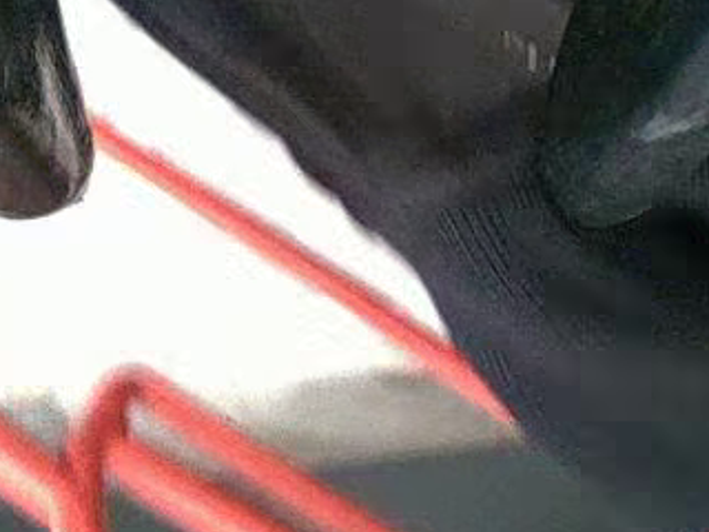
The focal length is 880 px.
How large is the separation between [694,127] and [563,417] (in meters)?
0.049

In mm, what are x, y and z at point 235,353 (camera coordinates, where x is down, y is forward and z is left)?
(107, 1079, 147)

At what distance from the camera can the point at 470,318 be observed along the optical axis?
112mm

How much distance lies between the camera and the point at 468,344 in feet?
0.375

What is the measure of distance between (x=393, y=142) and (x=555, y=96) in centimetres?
2.4

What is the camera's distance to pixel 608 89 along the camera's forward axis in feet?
0.271

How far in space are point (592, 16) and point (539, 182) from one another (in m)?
0.023

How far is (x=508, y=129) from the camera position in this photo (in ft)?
0.350

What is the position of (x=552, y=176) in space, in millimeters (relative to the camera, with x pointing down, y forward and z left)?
(-10, 95, -21)

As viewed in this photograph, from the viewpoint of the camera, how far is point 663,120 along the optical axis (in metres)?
0.077

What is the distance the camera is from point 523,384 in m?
0.114

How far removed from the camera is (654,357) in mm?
109

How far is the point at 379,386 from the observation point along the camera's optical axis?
1104 mm

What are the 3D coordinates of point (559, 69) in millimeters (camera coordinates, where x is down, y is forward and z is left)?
(-21, 93, -21)

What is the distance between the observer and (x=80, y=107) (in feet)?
0.291
